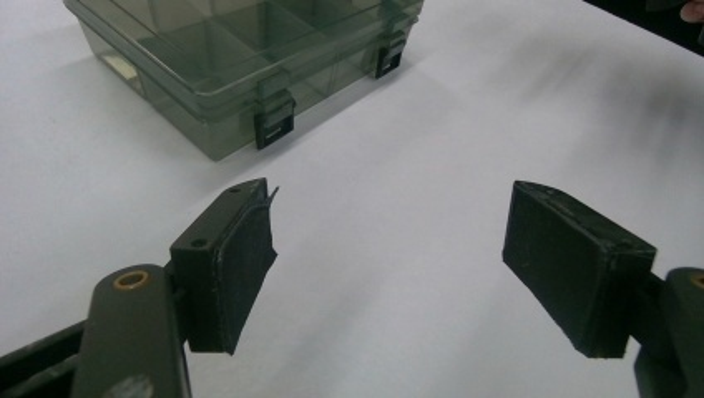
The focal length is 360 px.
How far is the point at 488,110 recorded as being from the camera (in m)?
0.29

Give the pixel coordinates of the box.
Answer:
(239, 63)

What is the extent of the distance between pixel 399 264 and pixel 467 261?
0.04 m

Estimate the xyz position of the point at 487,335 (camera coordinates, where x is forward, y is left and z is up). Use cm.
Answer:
(17.4, -6.6, -6.6)

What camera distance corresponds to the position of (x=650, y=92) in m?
0.36

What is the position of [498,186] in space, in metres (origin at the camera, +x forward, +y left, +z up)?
(0.238, -0.097, 0.008)

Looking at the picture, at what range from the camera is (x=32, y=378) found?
0.182 ft

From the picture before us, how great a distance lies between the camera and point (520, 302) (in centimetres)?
18.8

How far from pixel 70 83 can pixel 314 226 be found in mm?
176

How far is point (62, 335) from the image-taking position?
0.201 ft

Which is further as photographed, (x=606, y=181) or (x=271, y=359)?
(x=606, y=181)

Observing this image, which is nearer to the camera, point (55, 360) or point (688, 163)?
point (55, 360)

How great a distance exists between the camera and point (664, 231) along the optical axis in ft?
0.80

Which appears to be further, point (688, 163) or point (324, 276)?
point (688, 163)

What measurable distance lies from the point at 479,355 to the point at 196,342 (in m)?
0.14

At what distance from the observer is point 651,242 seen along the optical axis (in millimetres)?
236

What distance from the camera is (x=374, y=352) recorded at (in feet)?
0.52

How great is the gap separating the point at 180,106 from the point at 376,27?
0.445 ft
